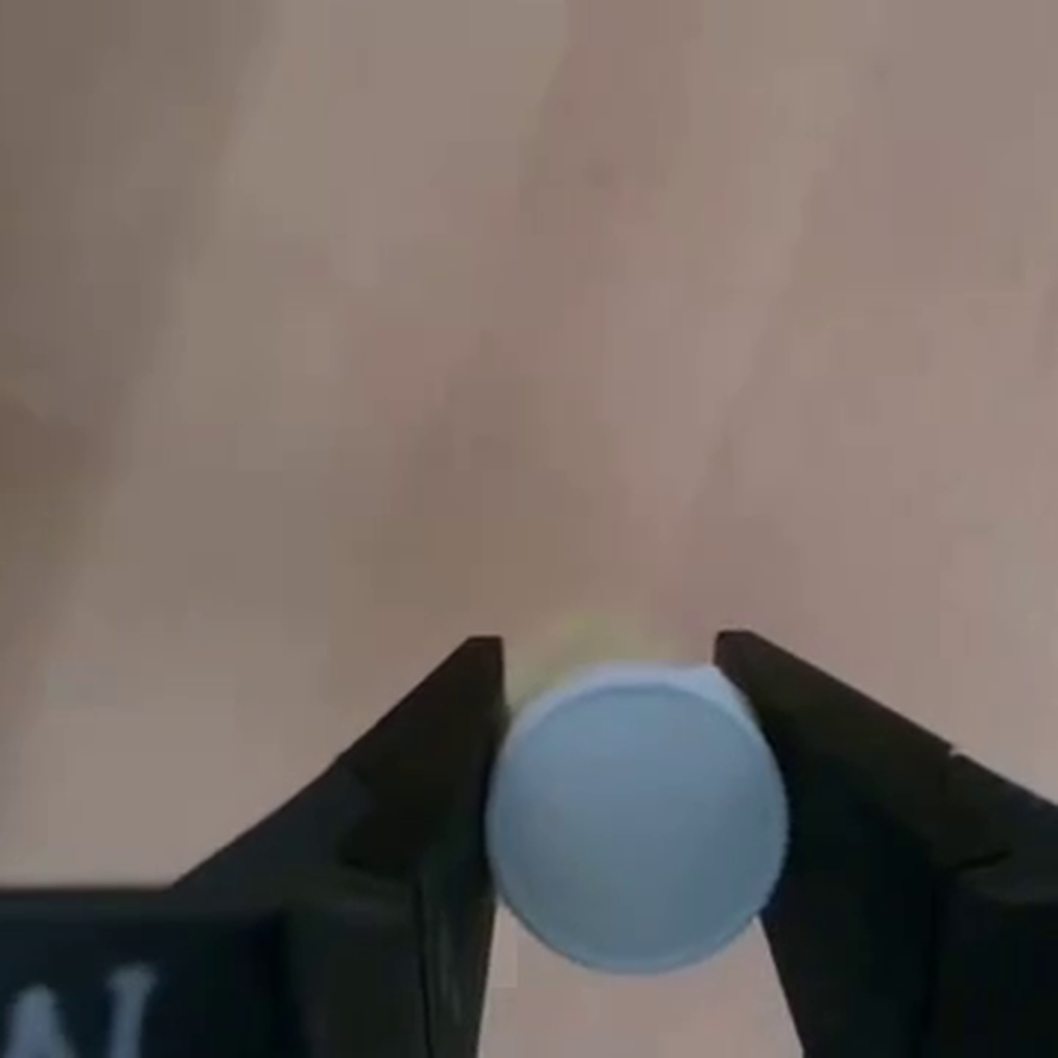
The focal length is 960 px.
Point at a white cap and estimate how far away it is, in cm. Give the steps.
Position in the image: (639, 789)
Opposite edges: (636, 665), (636, 971)
Apparent size = 971 − 665 = 306 px
Physical size ≈ 2.6 cm
Distance = focal length × physical size ÷ apparent size = 960 × 2.6 ÷ 306 = 8.2 cm
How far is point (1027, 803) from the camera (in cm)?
6.8
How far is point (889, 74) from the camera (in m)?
0.160
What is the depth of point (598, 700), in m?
0.081
